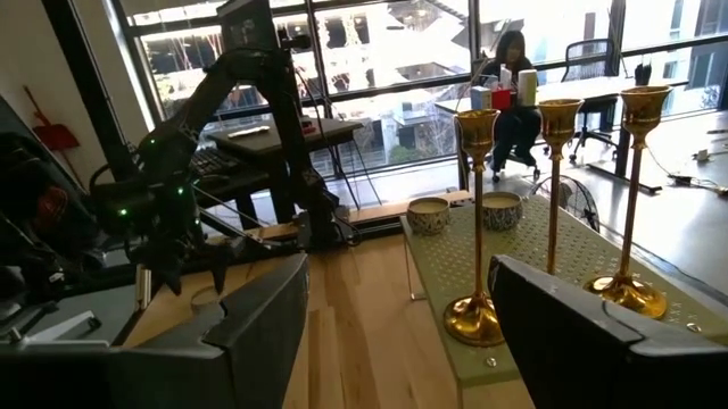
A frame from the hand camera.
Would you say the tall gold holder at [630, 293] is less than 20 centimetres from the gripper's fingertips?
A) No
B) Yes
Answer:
A)
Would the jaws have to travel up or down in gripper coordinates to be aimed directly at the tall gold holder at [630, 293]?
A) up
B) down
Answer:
B)
